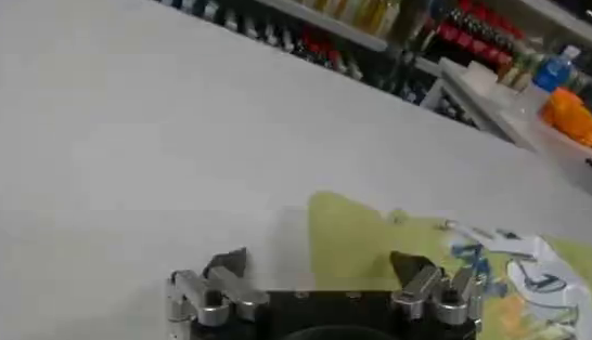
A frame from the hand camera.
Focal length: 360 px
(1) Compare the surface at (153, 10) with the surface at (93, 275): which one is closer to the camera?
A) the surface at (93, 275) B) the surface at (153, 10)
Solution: A
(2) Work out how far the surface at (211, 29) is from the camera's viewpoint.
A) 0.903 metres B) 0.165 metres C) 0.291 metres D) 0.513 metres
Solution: D
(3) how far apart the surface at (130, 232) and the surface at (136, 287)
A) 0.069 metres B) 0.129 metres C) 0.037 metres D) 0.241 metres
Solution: C
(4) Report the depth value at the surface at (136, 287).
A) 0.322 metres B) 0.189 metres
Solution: B
